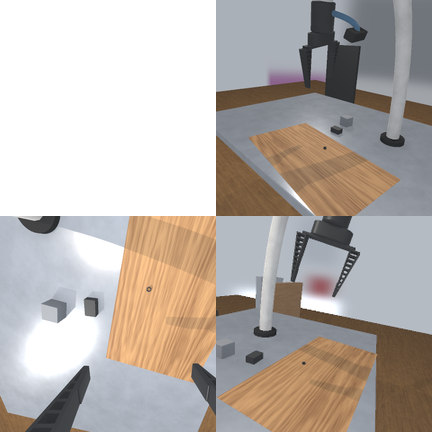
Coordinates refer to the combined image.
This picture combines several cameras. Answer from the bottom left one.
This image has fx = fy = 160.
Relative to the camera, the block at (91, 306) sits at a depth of 38.6 cm.
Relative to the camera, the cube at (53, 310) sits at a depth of 39.7 cm.
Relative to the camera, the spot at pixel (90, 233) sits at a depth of 33.7 cm.
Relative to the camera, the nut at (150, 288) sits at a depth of 33.9 cm.
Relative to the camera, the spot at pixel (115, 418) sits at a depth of 57.4 cm.
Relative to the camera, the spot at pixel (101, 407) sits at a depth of 56.9 cm.
